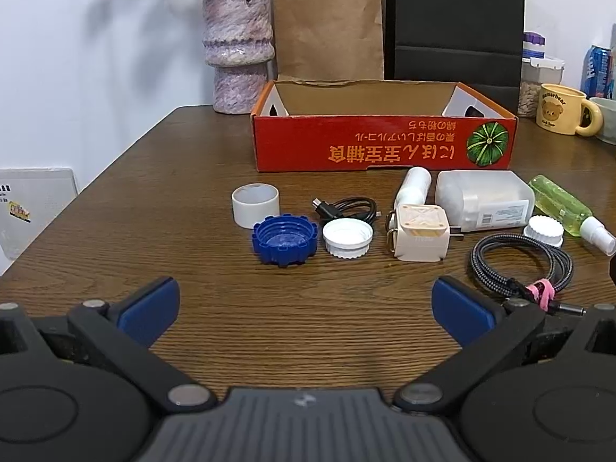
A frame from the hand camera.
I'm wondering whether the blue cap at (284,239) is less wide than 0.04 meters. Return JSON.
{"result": false}
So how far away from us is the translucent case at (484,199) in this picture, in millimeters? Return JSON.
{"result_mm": 328}
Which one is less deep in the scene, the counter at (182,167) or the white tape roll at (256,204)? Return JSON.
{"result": "white tape roll"}
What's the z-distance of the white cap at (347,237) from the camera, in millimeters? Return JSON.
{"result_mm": 317}
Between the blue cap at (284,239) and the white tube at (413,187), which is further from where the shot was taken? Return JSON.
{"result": "white tube"}
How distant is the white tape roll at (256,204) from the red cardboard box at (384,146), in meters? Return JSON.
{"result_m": 0.182}
